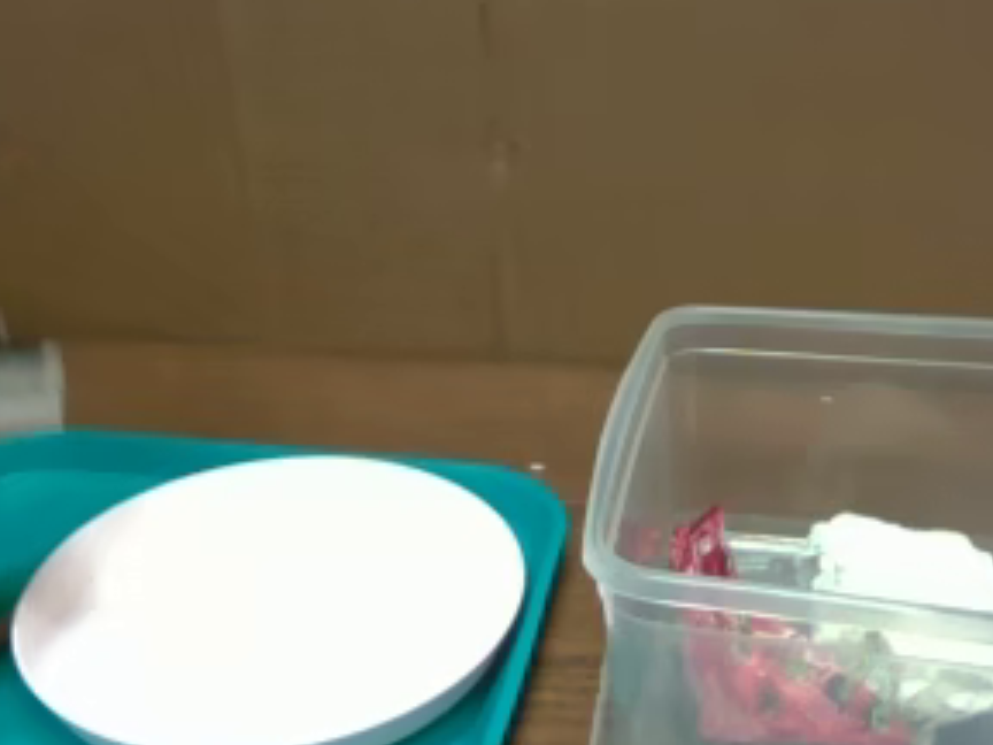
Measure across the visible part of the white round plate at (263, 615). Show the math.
Actual span ≈ 17.9 cm
Edges: (17, 668), (521, 568)
Span in pixels = sqrt((521 - 17)^2 + (668 - 568)^2) = 514 px
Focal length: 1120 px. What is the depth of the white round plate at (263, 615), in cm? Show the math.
Depth = focal length * actual span / span in pixels = 1120 * 17.9 / 514 = 39.0 cm
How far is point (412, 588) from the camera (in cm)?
42.4
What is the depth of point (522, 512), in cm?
47.7
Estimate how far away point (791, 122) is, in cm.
55.0
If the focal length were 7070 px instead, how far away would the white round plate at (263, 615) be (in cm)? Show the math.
Depth = focal length * actual span / span in pixels = 7070 * 17.9 / 514 = 246.2 cm
